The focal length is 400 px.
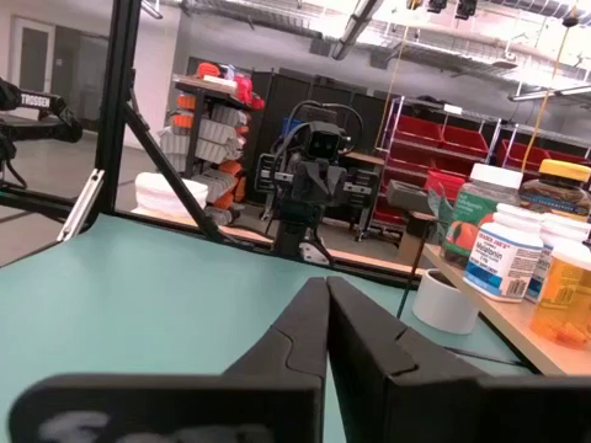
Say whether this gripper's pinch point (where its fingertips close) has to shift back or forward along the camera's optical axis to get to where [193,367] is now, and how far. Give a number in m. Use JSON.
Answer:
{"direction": "forward", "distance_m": 0.291}

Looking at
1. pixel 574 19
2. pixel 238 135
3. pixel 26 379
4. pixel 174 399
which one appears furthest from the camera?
pixel 574 19

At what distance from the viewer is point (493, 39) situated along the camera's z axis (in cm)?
449.6

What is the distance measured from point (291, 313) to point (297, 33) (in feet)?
17.54

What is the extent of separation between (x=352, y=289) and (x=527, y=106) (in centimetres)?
563.2

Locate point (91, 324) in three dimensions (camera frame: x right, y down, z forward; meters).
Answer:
(-0.223, 0.112, 0.426)

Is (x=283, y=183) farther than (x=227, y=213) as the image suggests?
No

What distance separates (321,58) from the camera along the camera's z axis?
4.92m

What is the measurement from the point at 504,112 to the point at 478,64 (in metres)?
0.65

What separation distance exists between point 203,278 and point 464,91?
196.62 inches

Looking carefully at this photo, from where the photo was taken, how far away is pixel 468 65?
4757 mm

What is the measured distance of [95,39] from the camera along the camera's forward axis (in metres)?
4.57

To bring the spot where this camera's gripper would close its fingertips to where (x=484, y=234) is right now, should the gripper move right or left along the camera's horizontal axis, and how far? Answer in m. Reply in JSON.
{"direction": "right", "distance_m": 0.168}

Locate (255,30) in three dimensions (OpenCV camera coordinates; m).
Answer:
(-0.502, -2.372, 4.917)

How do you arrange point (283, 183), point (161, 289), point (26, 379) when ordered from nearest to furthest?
point (26, 379)
point (161, 289)
point (283, 183)

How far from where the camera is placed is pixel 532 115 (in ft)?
15.79

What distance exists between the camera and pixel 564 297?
29.2 cm

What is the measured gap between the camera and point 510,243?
0.35 m

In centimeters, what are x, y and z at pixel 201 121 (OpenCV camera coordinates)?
(-64.7, -68.5, 270.4)

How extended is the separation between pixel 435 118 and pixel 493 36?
1083 mm

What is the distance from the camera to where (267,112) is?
4.41 meters

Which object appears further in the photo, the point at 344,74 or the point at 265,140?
the point at 344,74

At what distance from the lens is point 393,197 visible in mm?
2514

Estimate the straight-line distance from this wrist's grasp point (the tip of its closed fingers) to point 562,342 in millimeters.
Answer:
273

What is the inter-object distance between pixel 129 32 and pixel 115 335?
52.5 centimetres

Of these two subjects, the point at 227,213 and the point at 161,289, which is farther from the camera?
the point at 227,213

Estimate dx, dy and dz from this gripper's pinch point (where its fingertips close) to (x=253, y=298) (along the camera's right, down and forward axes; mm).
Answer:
(-71, 94, 474)
